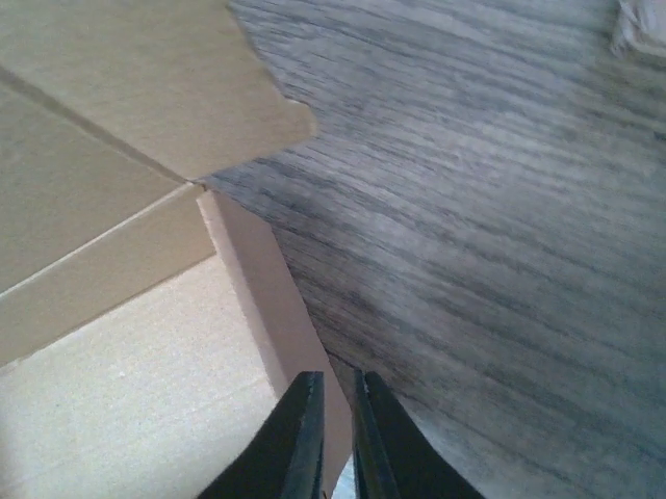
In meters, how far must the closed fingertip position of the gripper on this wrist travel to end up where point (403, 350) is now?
0.063

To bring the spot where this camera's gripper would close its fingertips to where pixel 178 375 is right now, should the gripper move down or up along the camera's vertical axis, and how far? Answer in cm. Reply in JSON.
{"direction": "down", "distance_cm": 1.9}

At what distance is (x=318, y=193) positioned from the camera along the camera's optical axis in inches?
6.67

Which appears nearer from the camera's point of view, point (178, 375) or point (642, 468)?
point (642, 468)

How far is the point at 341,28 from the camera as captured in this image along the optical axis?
179 mm

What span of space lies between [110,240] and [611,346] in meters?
0.169

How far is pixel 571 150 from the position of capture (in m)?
0.150

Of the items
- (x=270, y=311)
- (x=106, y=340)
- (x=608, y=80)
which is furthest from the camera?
(x=106, y=340)

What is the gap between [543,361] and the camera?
0.141m

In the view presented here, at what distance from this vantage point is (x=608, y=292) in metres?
0.140

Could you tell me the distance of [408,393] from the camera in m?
0.150

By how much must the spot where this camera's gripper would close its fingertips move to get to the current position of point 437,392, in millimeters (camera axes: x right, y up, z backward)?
(37, -18, -52)

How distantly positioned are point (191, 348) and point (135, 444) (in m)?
0.047

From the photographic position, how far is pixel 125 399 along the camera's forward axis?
0.574 ft

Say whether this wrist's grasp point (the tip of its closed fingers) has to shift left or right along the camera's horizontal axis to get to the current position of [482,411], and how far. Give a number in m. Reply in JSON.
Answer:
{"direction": "right", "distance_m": 0.052}

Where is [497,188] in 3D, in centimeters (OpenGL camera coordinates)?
(6.3, 2.3, -15.4)

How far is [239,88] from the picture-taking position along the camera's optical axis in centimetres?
8.0

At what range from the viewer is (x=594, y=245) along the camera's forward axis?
143 millimetres

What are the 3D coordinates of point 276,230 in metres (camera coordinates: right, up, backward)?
(-0.023, 0.008, -0.171)

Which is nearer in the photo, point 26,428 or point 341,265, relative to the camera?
point 341,265

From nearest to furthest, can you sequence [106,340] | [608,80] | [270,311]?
1. [270,311]
2. [608,80]
3. [106,340]

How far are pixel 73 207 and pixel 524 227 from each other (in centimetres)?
14.6

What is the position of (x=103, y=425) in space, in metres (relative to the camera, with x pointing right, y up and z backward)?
(-0.099, -0.077, -0.176)

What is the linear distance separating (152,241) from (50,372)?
103 millimetres

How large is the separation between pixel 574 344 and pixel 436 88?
110 millimetres

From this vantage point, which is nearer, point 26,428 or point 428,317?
point 428,317

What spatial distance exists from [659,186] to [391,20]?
4.82 inches
